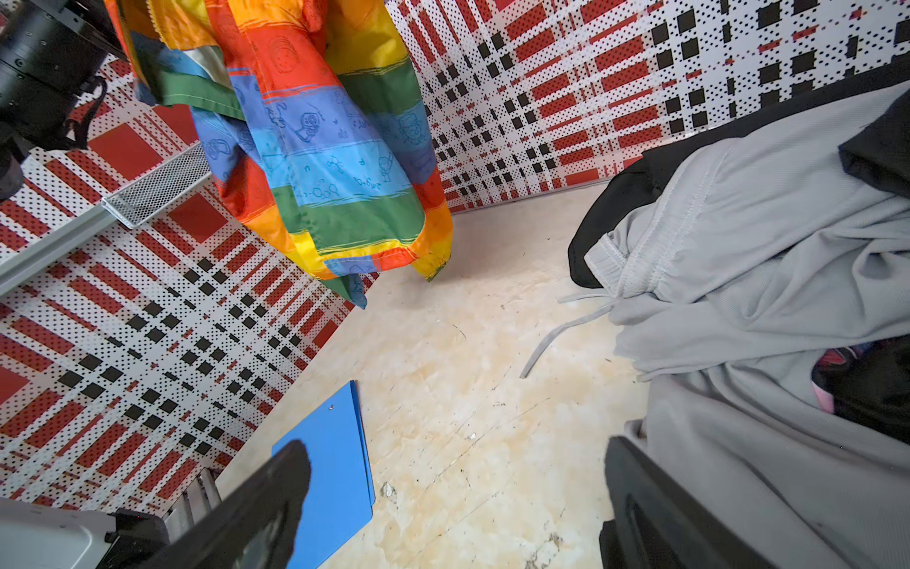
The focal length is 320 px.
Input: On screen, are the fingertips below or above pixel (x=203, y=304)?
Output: The fingertips appear below pixel (x=203, y=304) in the picture.
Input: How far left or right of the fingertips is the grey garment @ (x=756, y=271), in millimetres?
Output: From here, 208 mm right.
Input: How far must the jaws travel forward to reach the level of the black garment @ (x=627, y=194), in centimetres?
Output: 36.1 cm.
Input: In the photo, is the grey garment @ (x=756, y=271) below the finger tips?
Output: No.
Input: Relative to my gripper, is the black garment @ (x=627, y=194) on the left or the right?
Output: I'd say right.
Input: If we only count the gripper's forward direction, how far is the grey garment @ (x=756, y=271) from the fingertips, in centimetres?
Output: It's 13.6 cm.
